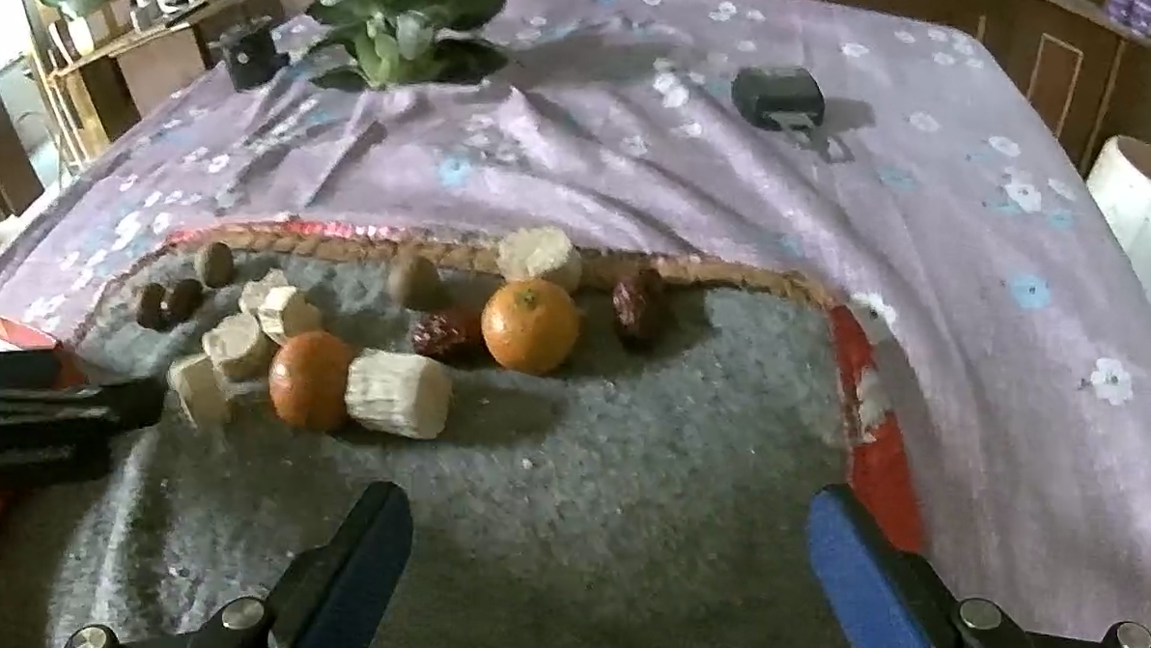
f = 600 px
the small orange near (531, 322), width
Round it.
Around 3 centimetres
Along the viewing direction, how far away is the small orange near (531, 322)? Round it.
Around 20 centimetres
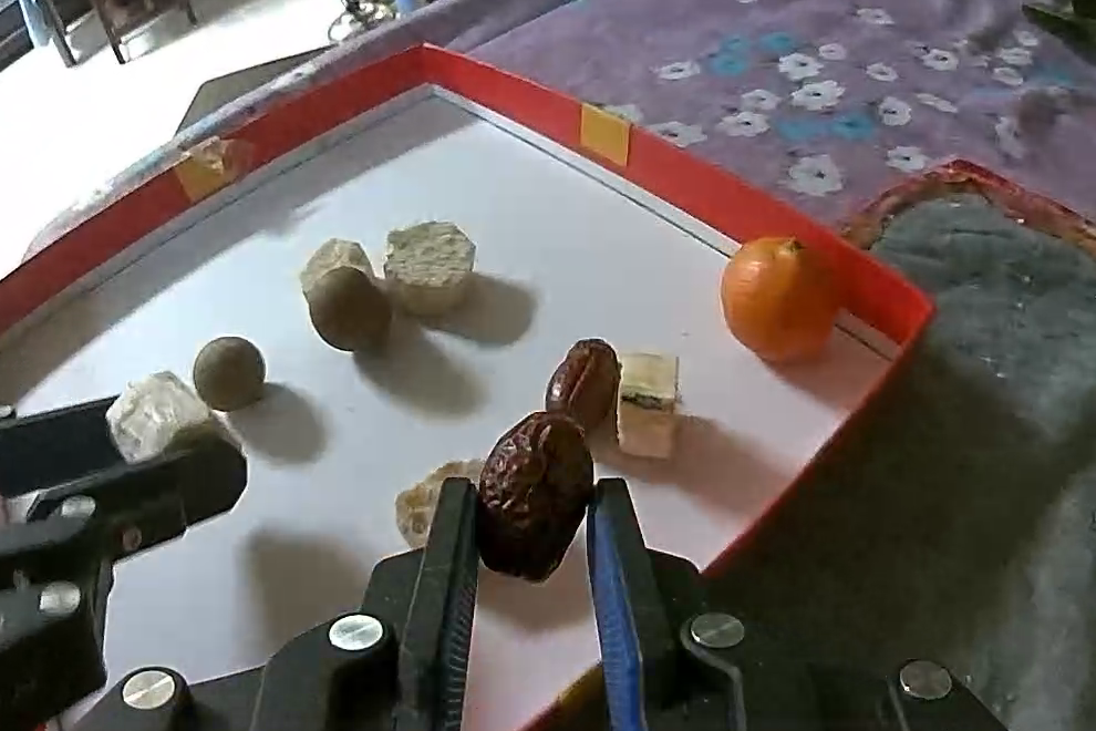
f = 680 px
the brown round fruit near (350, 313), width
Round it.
Around 2 centimetres
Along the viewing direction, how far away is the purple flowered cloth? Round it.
Around 30 centimetres
